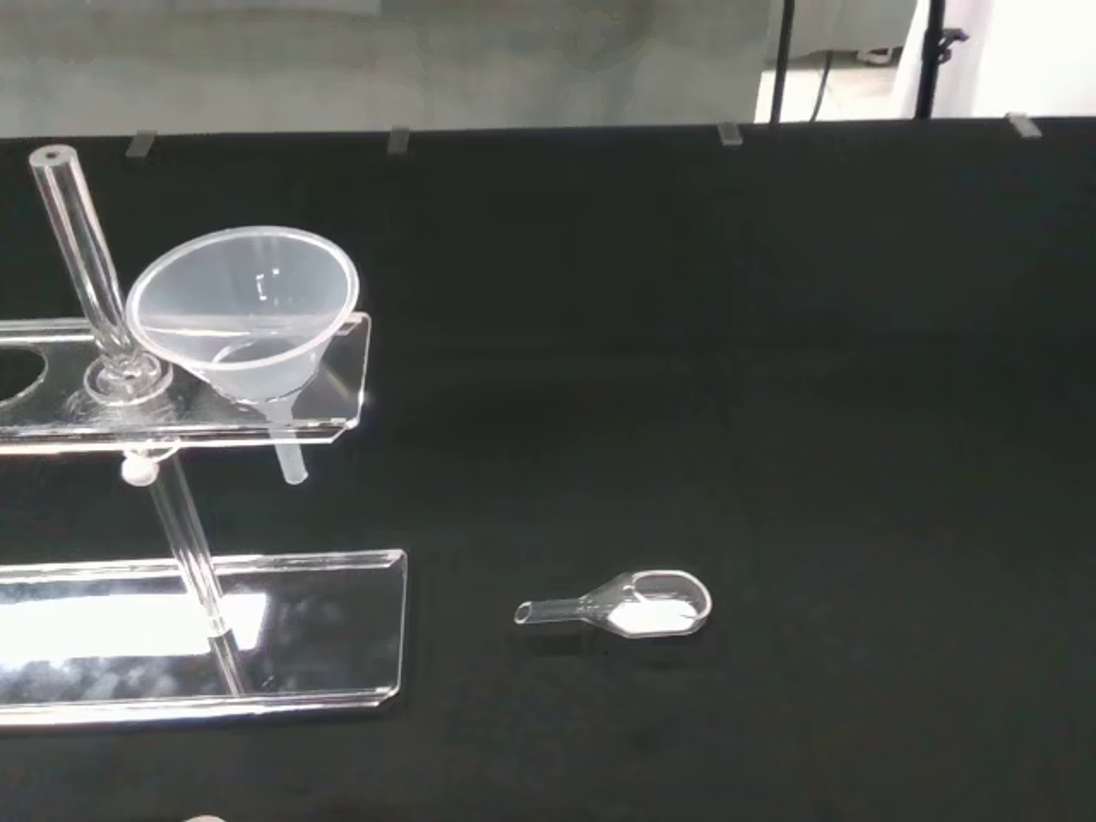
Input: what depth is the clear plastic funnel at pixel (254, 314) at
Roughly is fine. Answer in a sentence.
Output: The depth is 45 cm.
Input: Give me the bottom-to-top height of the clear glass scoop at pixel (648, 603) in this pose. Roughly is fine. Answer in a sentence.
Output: It stands 2 cm high.
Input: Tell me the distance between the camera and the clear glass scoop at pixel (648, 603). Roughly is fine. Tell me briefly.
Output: Around 57 cm.
